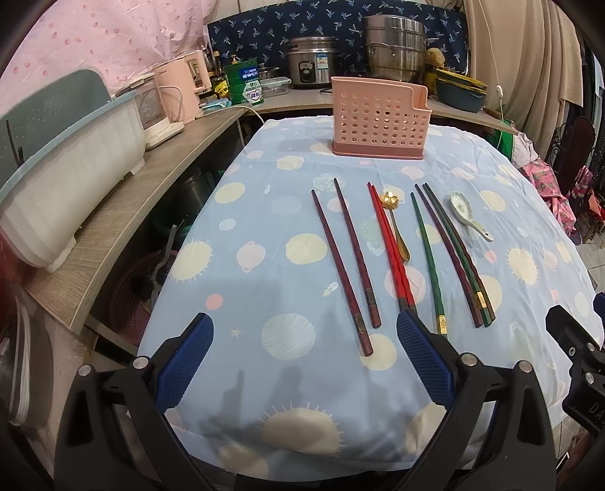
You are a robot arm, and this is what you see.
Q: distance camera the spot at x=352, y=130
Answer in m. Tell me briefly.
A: From the lens, the spot at x=352, y=130 is about 0.375 metres away.
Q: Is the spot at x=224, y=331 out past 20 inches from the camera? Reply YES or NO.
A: NO
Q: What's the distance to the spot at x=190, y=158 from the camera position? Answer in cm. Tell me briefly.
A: The distance from the camera to the spot at x=190, y=158 is 40.6 centimetres.
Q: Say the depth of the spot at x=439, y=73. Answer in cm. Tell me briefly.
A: The camera is separated from the spot at x=439, y=73 by 62.8 centimetres.
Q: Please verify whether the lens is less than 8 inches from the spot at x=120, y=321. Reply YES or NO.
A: NO
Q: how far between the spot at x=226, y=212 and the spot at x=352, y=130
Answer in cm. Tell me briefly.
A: The spot at x=226, y=212 and the spot at x=352, y=130 sit about 25.9 centimetres from each other.
